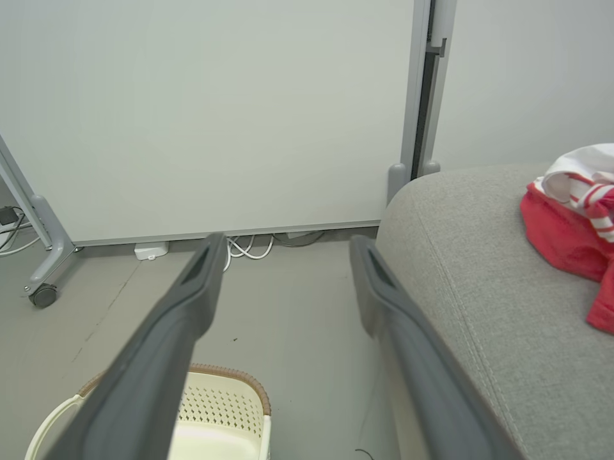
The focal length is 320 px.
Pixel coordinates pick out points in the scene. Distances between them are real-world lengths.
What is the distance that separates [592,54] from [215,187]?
85.3 centimetres

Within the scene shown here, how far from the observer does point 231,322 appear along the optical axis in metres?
0.704

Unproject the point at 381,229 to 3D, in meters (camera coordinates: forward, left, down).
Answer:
(0.522, -0.121, -0.001)

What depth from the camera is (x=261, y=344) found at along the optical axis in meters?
0.654

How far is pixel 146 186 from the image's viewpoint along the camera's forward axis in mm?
779

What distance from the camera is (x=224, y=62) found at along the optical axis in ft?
2.022

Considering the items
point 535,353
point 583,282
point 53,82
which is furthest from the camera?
point 53,82

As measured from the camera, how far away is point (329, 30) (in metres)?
0.591

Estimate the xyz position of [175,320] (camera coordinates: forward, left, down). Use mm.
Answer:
(73, 31, 21)

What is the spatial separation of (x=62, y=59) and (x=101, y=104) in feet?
0.354

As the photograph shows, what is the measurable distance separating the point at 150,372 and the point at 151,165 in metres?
0.791

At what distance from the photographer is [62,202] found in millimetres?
803

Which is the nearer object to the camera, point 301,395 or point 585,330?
point 585,330

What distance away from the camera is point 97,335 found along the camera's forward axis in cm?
69.8

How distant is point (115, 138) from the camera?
0.703m

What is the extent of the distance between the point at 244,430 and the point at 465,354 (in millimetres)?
391

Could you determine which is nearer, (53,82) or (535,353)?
(535,353)

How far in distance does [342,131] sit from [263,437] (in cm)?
59.5

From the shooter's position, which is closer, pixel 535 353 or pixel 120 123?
pixel 535 353

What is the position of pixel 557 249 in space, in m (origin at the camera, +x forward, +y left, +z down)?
(0.277, -0.218, 0.017)

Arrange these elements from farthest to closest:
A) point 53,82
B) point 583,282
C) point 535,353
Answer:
point 53,82 → point 583,282 → point 535,353

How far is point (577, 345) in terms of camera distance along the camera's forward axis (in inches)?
8.90

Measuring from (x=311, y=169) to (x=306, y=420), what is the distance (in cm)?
52.4
